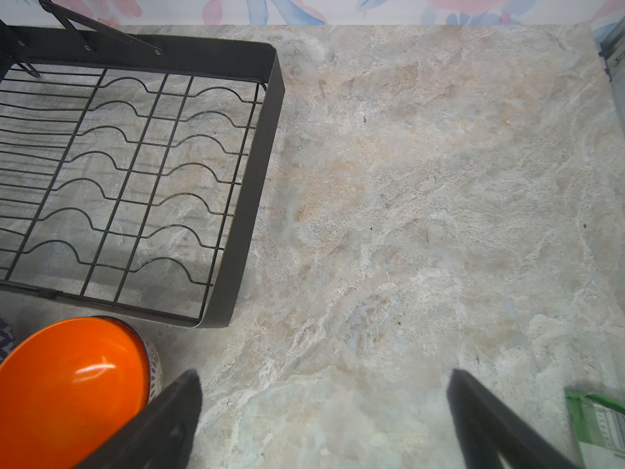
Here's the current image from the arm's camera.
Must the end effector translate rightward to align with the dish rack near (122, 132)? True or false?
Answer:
false
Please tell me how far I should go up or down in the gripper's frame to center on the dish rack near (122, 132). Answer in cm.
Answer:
up 5
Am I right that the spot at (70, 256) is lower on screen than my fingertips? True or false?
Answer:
false
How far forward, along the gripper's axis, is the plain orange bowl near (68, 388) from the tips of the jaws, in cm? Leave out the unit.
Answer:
9
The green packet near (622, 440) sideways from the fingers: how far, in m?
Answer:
right 0.24
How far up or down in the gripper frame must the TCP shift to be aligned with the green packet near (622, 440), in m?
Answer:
down 0.14
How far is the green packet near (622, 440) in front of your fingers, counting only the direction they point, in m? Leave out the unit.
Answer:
0.05
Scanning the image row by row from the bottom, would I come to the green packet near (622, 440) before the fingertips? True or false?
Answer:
true
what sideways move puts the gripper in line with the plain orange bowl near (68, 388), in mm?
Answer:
left 220
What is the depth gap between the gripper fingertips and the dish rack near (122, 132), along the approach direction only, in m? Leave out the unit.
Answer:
0.30
